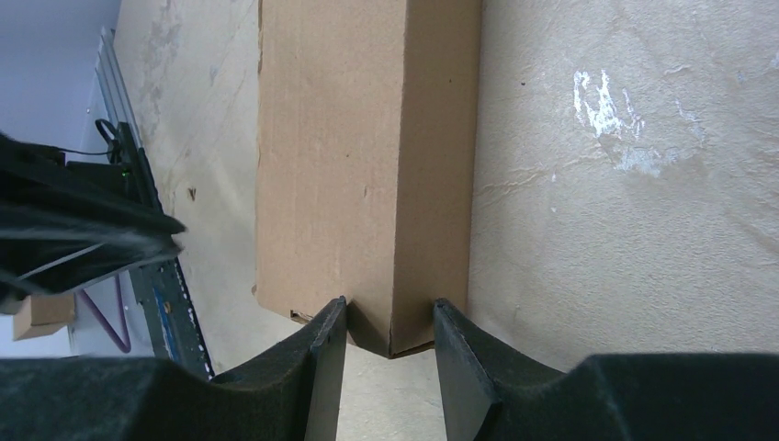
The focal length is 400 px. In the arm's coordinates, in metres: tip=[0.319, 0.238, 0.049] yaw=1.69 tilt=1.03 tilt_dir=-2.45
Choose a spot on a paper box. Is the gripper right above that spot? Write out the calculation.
Paper box: pixel (367, 138)
Going straight down, the gripper lands at: (391, 296)
Gap right in the picture: about -0.002 m
Gap up in the picture: about 0.058 m
Picture right, in the arm's axes = (cos(yaw), sin(yaw)) = (cos(1.69), sin(1.69)) = (-0.119, 0.993)
Picture up, in the arm's axes = (-sin(yaw), cos(yaw)) = (-0.993, -0.119)
Move = gap right * picture right + gap up * picture up = -0.002 * (-0.119, 0.993) + 0.058 * (-0.993, -0.119) = (-0.057, -0.009) m
New position = tip + move = (0.319, 0.238) + (-0.057, -0.009) = (0.262, 0.229) m
Distance to move = sqrt((-0.057)^2 + (-0.009)^2) = 0.058 m
Lined up (within 0.02 m)? 0.058 >= 0.02, so no
